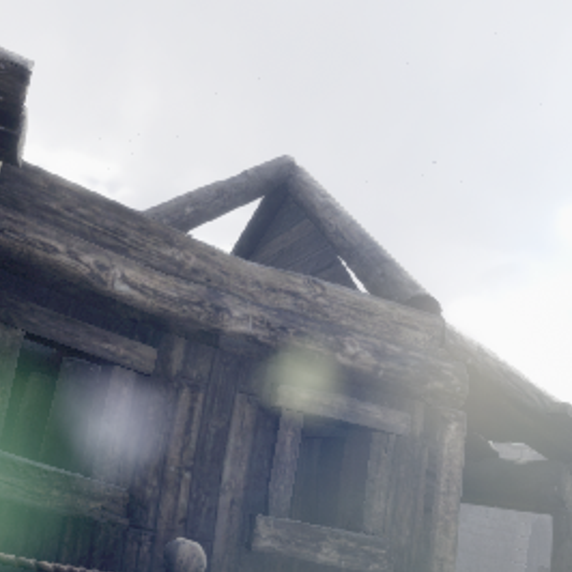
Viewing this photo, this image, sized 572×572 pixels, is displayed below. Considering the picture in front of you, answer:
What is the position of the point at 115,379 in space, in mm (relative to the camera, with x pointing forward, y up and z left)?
(5234, -748, 1346)

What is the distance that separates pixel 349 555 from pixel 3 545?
112 inches

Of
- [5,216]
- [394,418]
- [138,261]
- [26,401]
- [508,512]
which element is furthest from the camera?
[508,512]

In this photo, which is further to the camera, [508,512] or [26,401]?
[508,512]

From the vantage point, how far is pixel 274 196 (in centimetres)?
1144

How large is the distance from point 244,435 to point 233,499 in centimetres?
54

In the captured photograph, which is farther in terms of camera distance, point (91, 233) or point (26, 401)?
point (26, 401)

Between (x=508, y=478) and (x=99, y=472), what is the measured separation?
4956mm

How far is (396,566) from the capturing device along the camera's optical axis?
597 centimetres

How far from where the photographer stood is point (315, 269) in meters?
9.25

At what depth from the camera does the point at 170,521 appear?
203 inches

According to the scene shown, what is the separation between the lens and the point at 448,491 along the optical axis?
6.21 meters

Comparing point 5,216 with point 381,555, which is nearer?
point 5,216

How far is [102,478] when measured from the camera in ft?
16.3

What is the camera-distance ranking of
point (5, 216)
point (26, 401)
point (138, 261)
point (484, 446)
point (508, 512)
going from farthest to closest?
point (508, 512)
point (26, 401)
point (484, 446)
point (138, 261)
point (5, 216)

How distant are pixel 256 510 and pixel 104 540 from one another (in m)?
1.28

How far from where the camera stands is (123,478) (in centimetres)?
512

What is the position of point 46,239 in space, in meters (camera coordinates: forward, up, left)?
(5.21, 0.32, 1.83)

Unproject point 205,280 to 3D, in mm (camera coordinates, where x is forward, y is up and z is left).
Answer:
(5769, 10, 689)

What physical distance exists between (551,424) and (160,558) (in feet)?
14.0

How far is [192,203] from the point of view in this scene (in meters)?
9.23

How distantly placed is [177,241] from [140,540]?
2.43 meters

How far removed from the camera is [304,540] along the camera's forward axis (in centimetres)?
549
